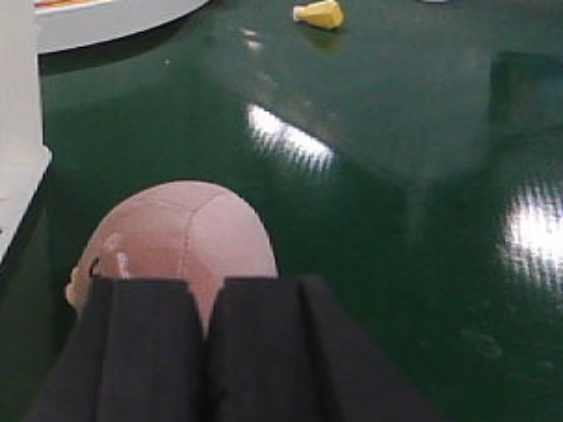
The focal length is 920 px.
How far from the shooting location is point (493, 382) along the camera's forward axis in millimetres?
391

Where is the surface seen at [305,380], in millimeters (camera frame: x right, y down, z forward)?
(2, 17, 99)

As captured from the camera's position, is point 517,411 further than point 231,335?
Yes

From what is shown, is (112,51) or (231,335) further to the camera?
(112,51)

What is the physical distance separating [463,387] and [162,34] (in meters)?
0.463

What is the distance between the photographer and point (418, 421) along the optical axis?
0.090 meters

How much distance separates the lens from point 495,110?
63.7 cm

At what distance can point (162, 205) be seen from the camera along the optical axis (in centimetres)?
36.1

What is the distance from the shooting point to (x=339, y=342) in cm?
10.2

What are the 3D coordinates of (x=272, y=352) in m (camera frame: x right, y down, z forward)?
(-0.001, 0.015, 0.102)

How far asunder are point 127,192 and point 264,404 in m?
0.429

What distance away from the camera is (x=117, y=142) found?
57.2 centimetres

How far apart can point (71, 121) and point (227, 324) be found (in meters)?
0.515

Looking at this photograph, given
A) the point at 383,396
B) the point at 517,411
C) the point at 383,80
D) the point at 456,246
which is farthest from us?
the point at 383,80

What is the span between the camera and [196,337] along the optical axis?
0.339ft

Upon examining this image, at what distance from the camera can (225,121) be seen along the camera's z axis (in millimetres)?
607

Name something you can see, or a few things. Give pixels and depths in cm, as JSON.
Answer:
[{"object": "pink ball", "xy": [177, 231], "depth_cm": 35.0}]

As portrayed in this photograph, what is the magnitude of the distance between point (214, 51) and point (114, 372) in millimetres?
647
